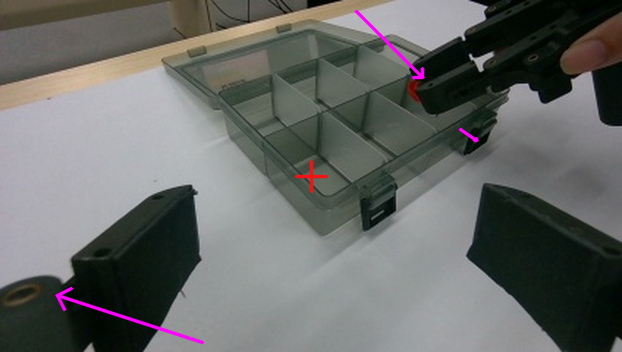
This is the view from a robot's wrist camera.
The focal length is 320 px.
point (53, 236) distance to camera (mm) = 196
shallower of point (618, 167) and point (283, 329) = point (283, 329)
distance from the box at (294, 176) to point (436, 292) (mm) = 105
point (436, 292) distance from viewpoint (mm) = 181
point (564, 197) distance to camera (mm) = 235
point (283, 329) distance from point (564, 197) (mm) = 223
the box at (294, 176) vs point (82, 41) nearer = box at (294, 176)
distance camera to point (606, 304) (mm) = 61
